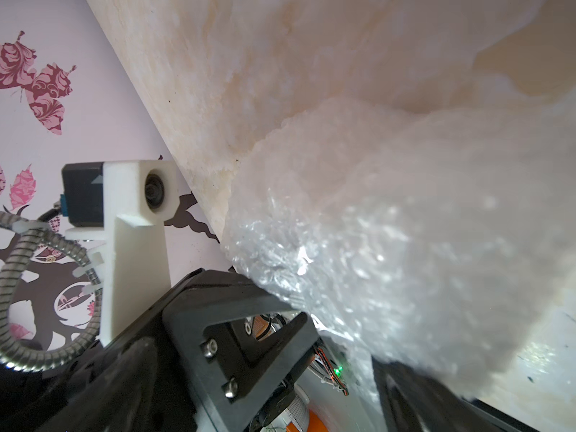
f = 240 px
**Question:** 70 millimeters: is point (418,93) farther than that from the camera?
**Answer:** Yes.

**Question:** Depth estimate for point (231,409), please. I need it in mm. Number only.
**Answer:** 115

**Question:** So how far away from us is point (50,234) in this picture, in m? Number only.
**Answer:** 0.122

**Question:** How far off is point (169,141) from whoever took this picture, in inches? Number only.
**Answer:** 19.9

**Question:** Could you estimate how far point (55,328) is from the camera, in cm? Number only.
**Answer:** 46.2

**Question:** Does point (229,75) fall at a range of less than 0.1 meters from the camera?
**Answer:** No.

